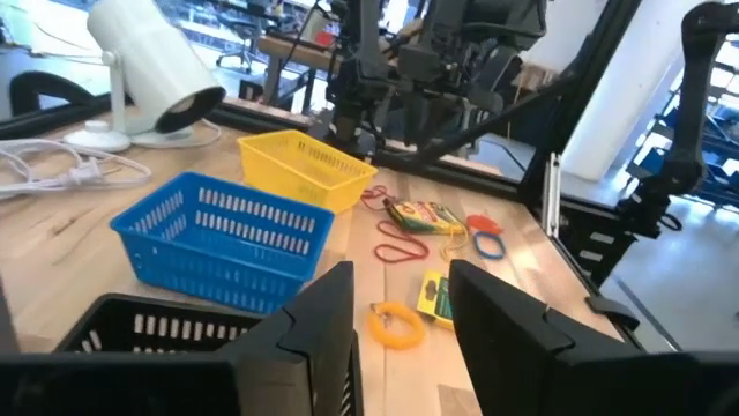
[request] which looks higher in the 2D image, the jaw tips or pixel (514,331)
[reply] the jaw tips
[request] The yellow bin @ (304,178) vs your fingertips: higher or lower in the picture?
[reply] higher
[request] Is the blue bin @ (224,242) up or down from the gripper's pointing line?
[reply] down
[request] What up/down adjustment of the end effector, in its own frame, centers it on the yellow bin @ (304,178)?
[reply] down 5.4 cm
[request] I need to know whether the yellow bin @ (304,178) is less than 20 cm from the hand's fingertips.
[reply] no
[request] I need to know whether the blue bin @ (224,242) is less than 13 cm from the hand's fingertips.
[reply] no
